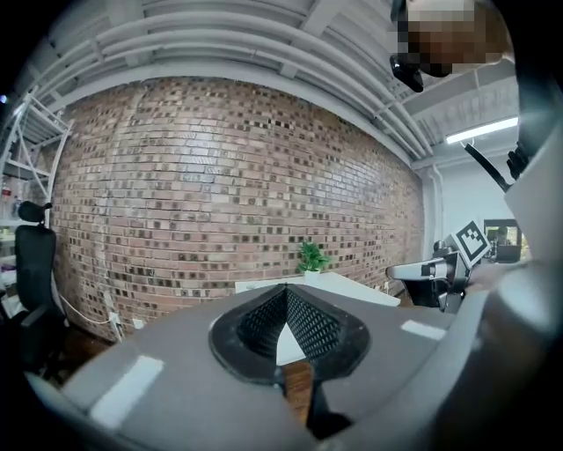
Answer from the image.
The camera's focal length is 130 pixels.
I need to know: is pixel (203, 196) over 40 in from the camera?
no
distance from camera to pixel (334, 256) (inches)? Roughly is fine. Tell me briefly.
The range from the camera to pixel (334, 256) is 43 in.
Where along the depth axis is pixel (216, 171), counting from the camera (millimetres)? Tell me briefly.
From the viewpoint of this photo, pixel (216, 171) is 761 mm away.
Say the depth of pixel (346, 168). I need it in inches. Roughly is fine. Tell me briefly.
The distance between the lens and pixel (346, 168) is 46 in.
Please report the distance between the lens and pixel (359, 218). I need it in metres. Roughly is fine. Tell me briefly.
Pixel (359, 218) has a depth from the camera of 1.22 m.
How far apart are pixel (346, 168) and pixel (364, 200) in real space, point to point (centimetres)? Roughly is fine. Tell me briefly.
Pixel (346, 168) and pixel (364, 200) are 39 cm apart.
